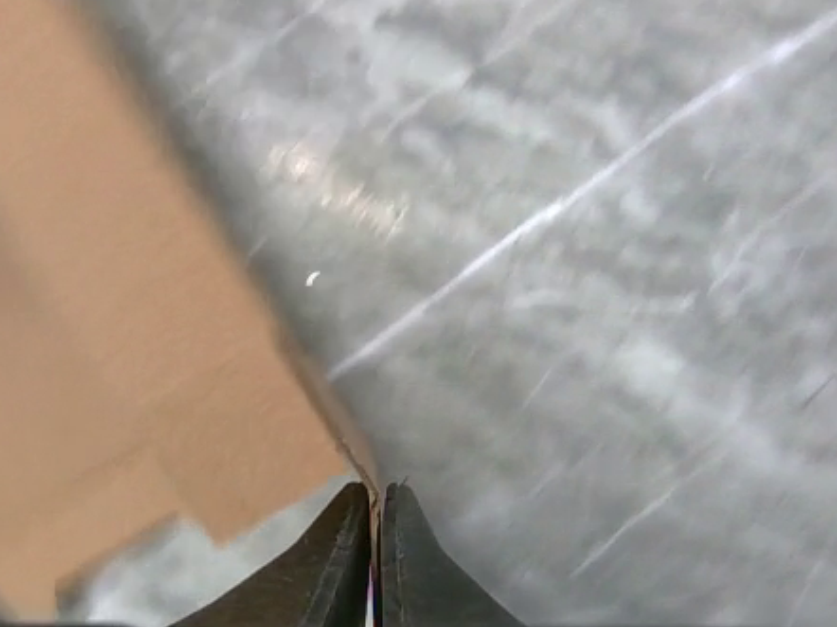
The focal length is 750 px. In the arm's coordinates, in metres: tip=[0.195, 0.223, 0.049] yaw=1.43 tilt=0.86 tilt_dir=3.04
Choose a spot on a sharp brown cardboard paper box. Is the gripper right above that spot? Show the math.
Sharp brown cardboard paper box: pixel (36, 366)
Spot straight below the gripper: (390, 481)
Gap right in the image ~ -0.090 m
Gap up in the image ~ 0.029 m
Image right, in the arm's axes = (cos(yaw), sin(yaw)) = (cos(1.43), sin(1.43)) = (0.140, 0.990)
Image up, in the arm's axes = (-sin(yaw), cos(yaw)) = (-0.990, 0.140)
Move = gap right * image right + gap up * image up = -0.090 * (0.140, 0.990) + 0.029 * (-0.990, 0.140) = (-0.041, -0.085) m
New position = tip + move = (0.195, 0.223) + (-0.041, -0.085) = (0.154, 0.138) m
Length of the move = sqrt((-0.041)**2 + (-0.085)**2) = 0.094 m
Lined up (within 0.02 m)? 0.094 >= 0.02, so no
